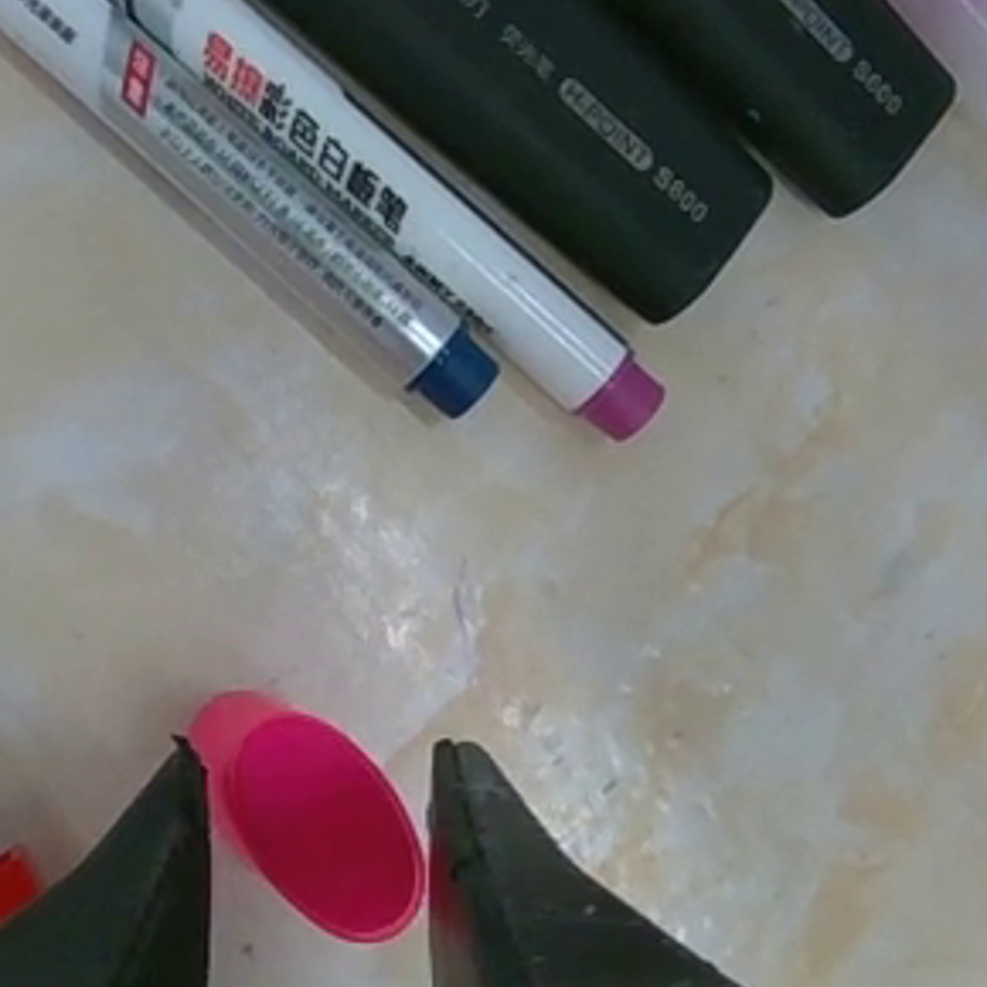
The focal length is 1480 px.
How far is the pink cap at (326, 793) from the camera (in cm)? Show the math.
Real span: about 1.6 cm
Opposite edges: (254, 867), (367, 753)
Apparent span = sqrt((367 - 254)^2 + (867 - 753)^2) = 161 px
Distance = focal length * real span / apparent span = 1480 * 1.6 / 161 = 14.7 cm
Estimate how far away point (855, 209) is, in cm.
18.6
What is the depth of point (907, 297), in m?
0.195
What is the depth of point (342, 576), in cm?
17.8
